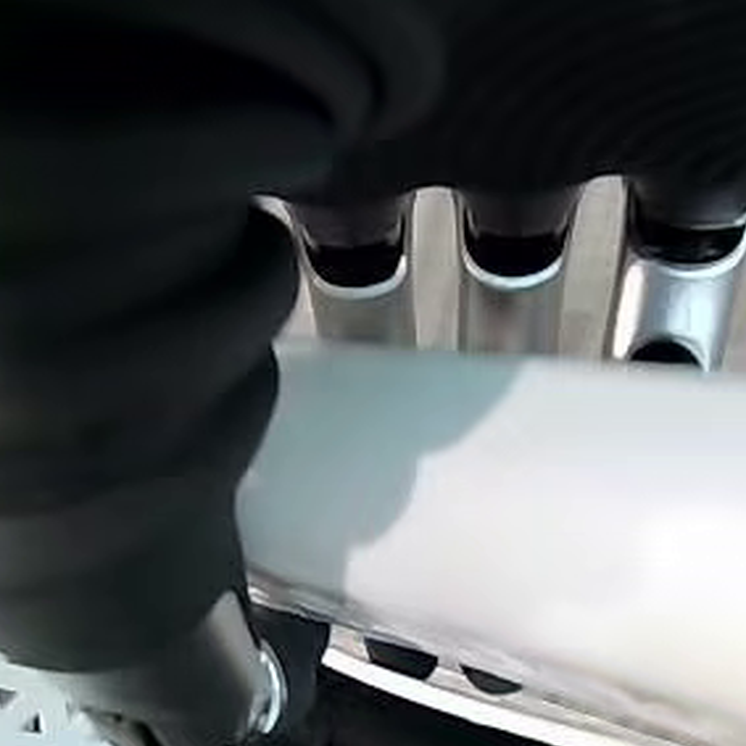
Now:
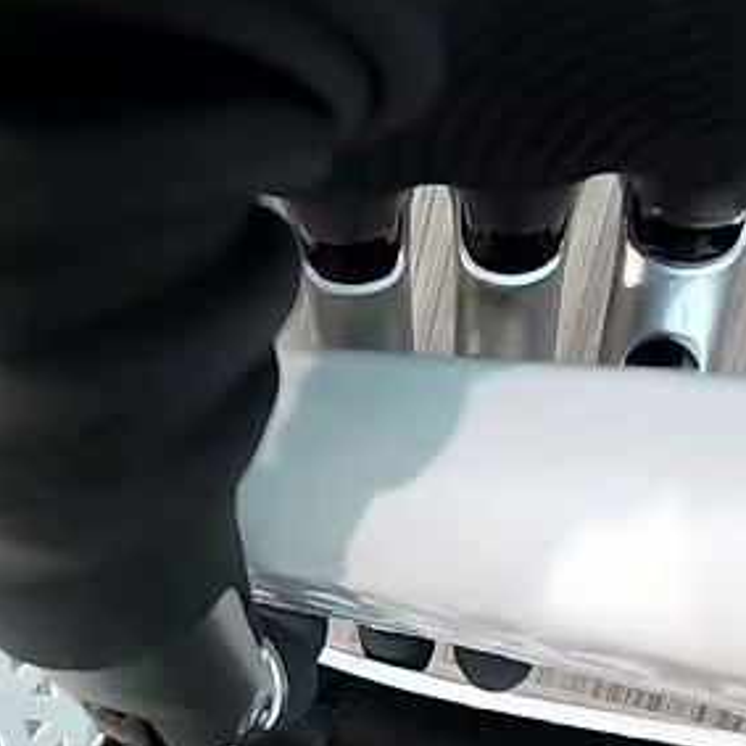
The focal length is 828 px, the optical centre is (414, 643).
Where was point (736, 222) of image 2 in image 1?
on the gripper
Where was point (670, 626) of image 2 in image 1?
moved
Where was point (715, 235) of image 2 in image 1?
on the gripper
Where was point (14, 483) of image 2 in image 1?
on the gripper
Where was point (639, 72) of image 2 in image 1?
on the gripper
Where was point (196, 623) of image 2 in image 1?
on the gripper
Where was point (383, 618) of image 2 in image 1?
moved
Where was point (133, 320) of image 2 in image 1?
on the gripper
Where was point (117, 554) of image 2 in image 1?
on the gripper
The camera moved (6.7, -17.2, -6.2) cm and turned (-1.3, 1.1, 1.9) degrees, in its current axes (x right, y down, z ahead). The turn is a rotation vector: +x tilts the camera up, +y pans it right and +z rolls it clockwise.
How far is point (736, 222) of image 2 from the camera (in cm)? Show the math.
Same point in image 1: it moves with the camera, so can't triangulate
Depth ≈ 11.0 cm
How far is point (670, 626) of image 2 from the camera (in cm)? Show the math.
Same point in image 1: it moved, so can't triangulate
Depth ≈ 7.9 cm
